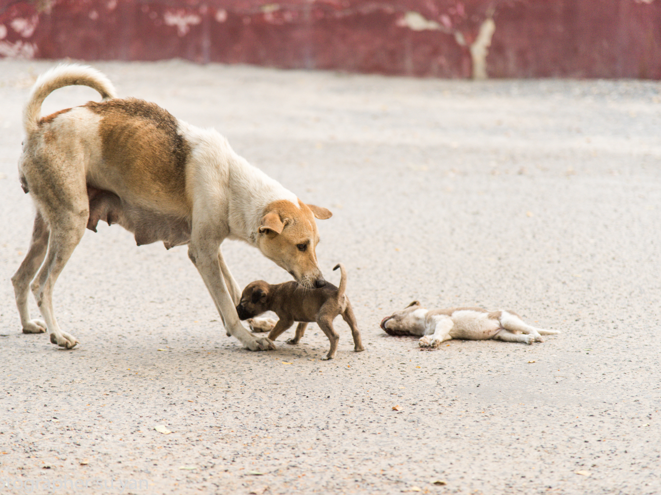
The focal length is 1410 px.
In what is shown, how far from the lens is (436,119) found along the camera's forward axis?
89.0 ft

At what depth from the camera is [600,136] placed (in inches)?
966

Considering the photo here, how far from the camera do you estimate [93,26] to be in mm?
32985

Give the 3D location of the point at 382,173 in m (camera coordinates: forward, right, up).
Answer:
(20.44, 0.76, 1.07)

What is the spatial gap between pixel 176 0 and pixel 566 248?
20.4 metres

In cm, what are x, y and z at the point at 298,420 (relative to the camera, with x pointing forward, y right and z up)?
(744, -17, -92)

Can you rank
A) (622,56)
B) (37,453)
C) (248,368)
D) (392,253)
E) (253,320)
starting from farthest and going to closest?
(622,56)
(392,253)
(253,320)
(248,368)
(37,453)

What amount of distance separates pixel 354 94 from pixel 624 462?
24902 millimetres

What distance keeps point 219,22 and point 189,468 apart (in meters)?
28.0

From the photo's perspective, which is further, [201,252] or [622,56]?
[622,56]

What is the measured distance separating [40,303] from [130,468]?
3437 millimetres

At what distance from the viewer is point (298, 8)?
3350 centimetres

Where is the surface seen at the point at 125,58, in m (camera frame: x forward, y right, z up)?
(33.67, -4.90, 4.52)

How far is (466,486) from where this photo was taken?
6166 mm

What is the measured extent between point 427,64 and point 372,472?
28.2m

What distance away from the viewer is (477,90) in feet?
105

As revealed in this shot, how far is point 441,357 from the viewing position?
9.37m

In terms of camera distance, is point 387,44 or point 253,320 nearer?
point 253,320

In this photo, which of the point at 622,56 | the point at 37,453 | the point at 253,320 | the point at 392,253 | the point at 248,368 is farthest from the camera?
the point at 622,56

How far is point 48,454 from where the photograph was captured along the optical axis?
6.63 metres

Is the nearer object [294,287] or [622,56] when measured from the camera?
[294,287]

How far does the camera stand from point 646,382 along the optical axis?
8.42 m

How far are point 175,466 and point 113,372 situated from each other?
2431 mm
